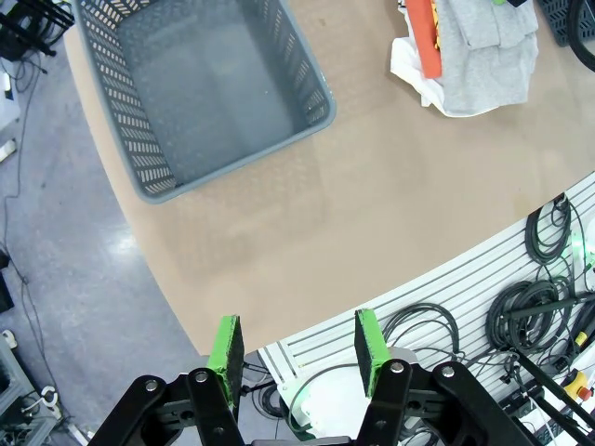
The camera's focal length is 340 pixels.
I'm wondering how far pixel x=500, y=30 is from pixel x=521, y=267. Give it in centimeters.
Around 56.2 centimeters.

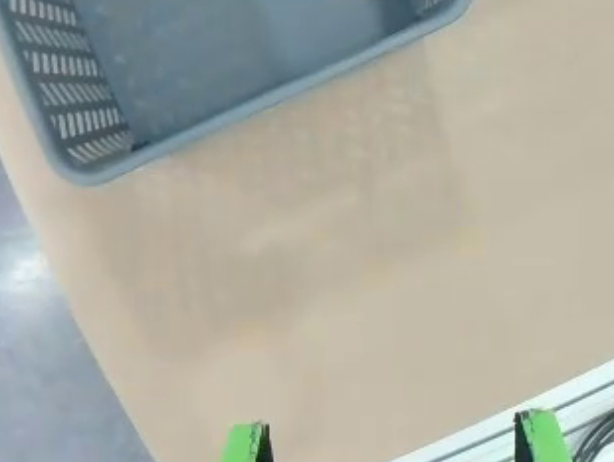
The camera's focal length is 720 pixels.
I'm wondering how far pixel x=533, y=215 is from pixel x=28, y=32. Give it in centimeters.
Around 33.2 centimeters.

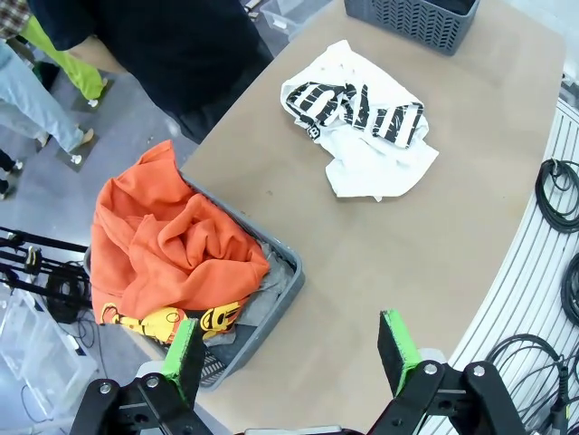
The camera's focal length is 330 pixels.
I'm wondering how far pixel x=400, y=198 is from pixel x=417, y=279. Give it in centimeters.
Around 13.7 centimeters.

